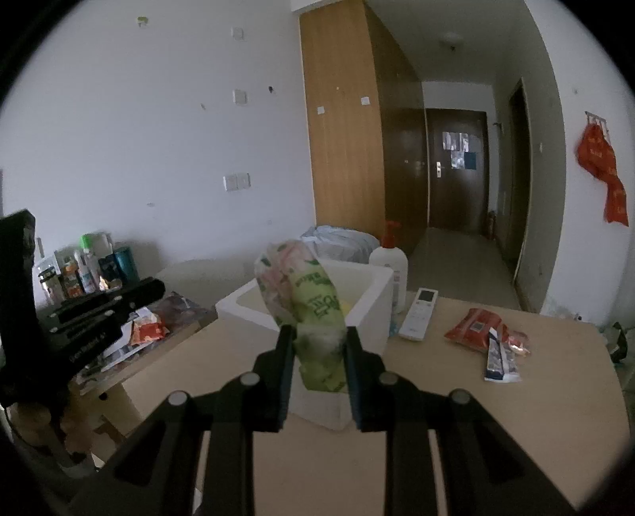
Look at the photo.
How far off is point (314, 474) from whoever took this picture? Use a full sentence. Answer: Looking through the camera, point (314, 474) is about 21 centimeters away.
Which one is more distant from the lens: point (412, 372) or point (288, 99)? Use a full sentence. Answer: Of point (412, 372) and point (288, 99), the camera is farther from point (288, 99).
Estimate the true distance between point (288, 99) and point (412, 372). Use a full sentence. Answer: distance from point (288, 99) to point (412, 372) is roughly 178 centimeters
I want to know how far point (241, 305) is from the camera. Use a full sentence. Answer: The distance between the lens and point (241, 305) is 30 centimeters.
